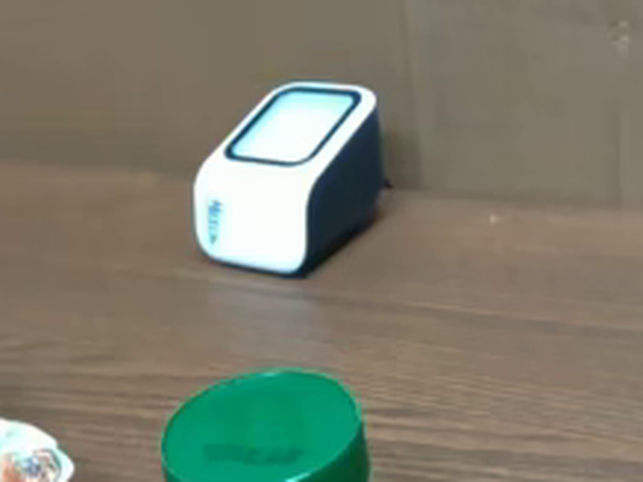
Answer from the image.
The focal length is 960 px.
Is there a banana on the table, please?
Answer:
No, I don't see one.
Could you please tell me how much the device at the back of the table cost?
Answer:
I'm sorry, but I can't tell its price from a photo.
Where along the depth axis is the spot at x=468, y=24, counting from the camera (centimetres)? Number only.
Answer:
63.7
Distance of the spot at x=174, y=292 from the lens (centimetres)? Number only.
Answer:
60.7
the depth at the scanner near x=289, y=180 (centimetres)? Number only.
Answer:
58.8
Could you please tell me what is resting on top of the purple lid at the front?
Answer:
The lid at the front is actually green, and nothing appears to be resting on it.
